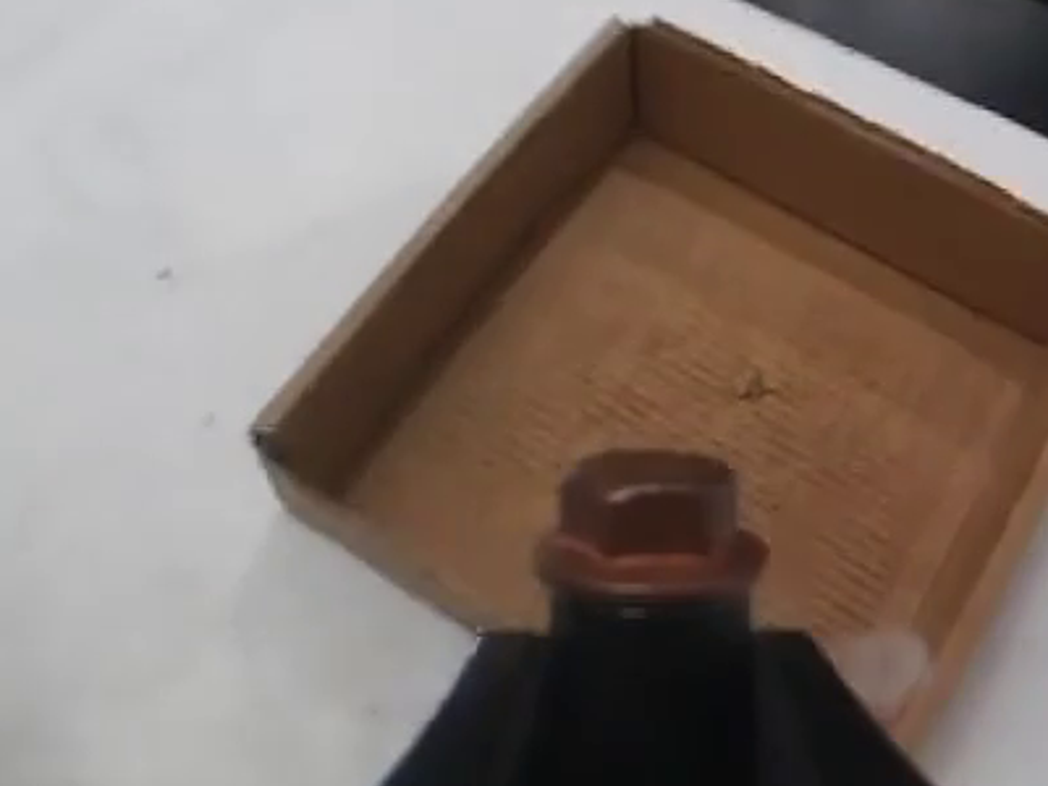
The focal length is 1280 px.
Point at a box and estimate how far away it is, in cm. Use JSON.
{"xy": [692, 258], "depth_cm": 35.5}
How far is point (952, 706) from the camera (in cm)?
30.0
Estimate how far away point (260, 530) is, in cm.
30.7
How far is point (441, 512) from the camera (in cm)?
31.1
